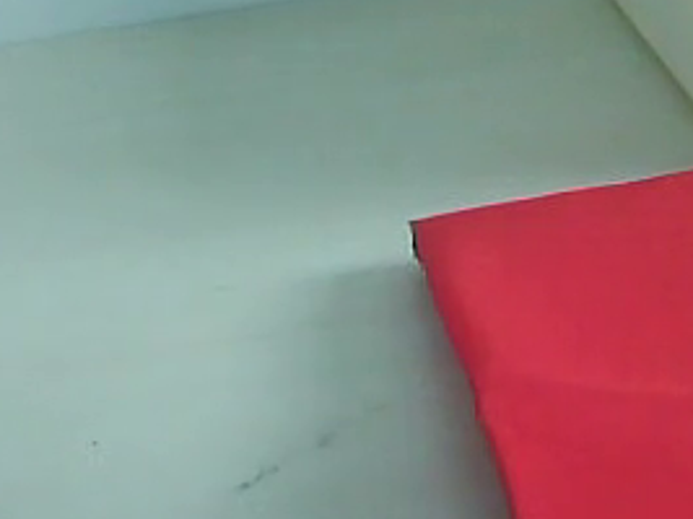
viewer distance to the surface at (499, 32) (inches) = 23.6
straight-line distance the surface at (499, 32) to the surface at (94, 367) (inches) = 10.7
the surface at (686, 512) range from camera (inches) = 12.7
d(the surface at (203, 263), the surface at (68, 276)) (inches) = 2.0
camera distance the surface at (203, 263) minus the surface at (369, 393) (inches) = 2.8
